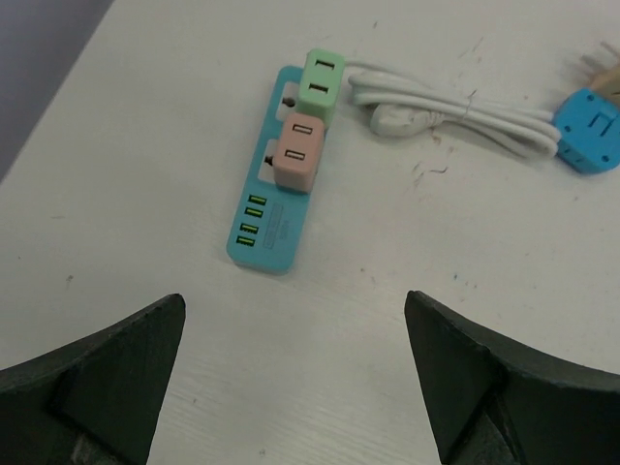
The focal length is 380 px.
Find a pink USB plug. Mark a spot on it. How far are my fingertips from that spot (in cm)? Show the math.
Where the fingertips would meet: at (295, 298), depth ≈ 14.8 cm
Pink USB plug: at (300, 144), depth ≈ 23.6 cm
Ahead = object depth - fingertip depth = 23.6 - 14.8 = 8.8 cm
Right of the fingertips ≈ -0.2 cm
Down from the fingertips ≈ -8.1 cm
Distance = sqrt(ahead^2 + right^2 + down^2) = sqrt(8.8^2 + (-0.2)^2 + (-8.1)^2) = 12.0 cm
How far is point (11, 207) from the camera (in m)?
0.28
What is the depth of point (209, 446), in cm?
26.9
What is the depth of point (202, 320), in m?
0.28
